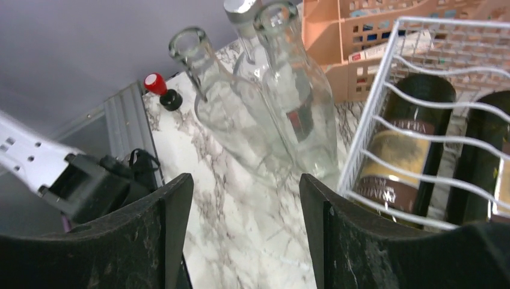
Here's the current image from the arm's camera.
1. The red-topped stopper never gets reached by a sideways scan starting at the image centre if the scan goes which way, left or right?
Right
2. If a perception system reported the red-topped stopper's side relative to the gripper in the camera view with left and right swapped by a bug, which side would it report, left or right?
Right
3. Considering only the bottle seen at x=482, y=170 and the red-topped stopper, is the bottle seen at x=482, y=170 in the background or the foreground?
The foreground
4. Would the bottle seen at x=482, y=170 need a longer hook than the red-topped stopper to pull it in to the camera?
No
5. After a horizontal flip of this photo, the bottle seen at x=482, y=170 would be on which side of the gripper: left or right?
Left
